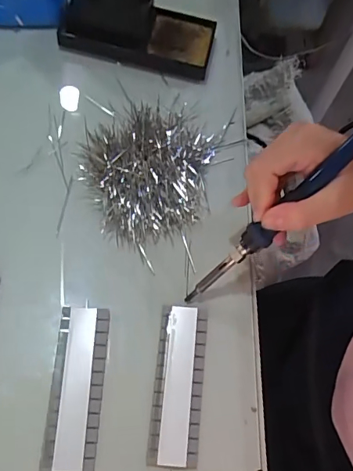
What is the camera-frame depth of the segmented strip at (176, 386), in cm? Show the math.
Opposite edges: (185, 306), (171, 469)
Actual size parallel to the image plane ≈ 13.2 cm
Size in the image = √((185 - 171)² + (469 - 306)²) = 164 px
Focal length ≈ 450 px
Depth = focal length · actual size / size in the image = 450 · 13.2 / 164 = 36.2 cm
